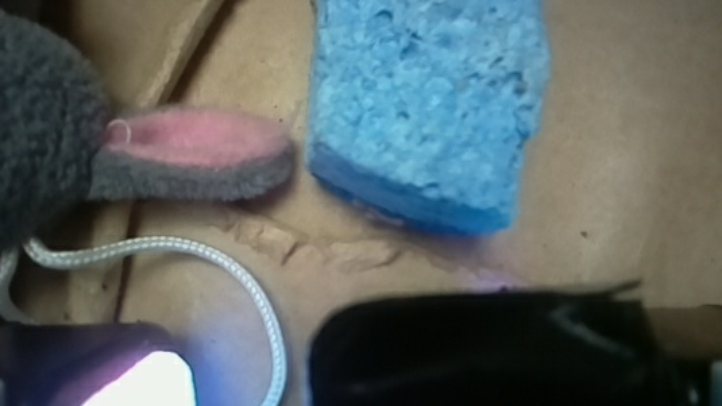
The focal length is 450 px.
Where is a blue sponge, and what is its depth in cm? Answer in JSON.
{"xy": [431, 60], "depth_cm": 4.9}
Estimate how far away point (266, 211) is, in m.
0.067
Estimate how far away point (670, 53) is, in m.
0.066
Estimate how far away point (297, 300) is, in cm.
6.5
